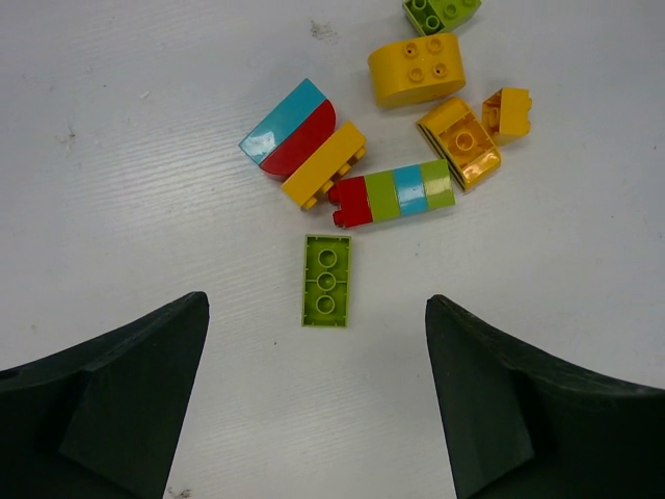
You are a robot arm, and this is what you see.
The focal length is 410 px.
### Follow the gripper's pointing line: does it get within 48mm of the round yellow brick at (416,69)? Reply YES or NO.
NO

### Follow the gripper's pointing line: does it get within 50mm of the flat green brick at (326,280)? Reply YES or NO.
NO

### Along the approach direction, how far must the gripper still advance to reach the round yellow brick at (416,69)? No need to be exact.
173mm

